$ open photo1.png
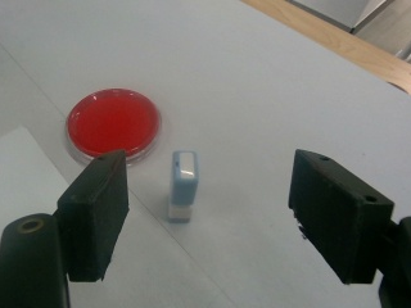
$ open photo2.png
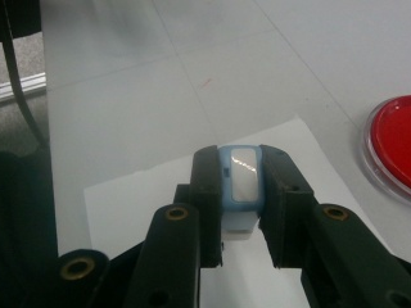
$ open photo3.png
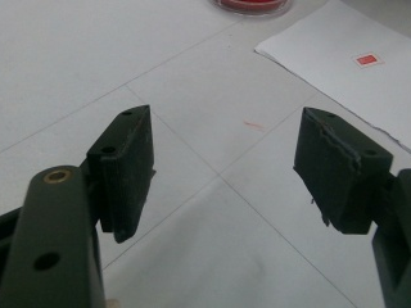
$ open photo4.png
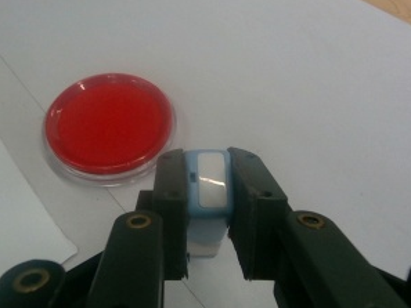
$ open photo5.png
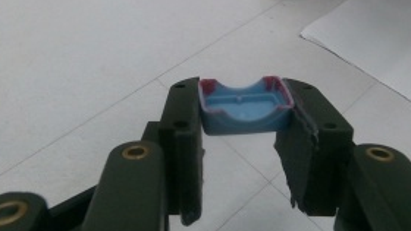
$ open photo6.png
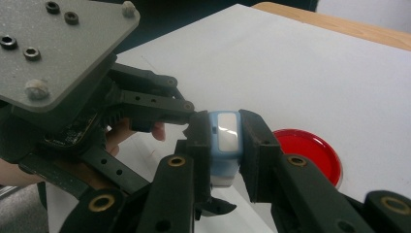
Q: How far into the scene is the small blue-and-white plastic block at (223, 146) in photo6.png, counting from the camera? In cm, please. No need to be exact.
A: ~9 cm
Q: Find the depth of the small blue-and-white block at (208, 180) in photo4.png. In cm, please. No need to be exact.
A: ~9 cm
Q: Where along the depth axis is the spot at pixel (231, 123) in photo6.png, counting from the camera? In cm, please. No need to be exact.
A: ~9 cm
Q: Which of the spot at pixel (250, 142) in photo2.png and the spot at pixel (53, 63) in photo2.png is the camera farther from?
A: the spot at pixel (53, 63) in photo2.png
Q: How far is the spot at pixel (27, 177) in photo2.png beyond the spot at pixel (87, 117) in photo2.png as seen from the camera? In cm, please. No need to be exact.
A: ~7 cm
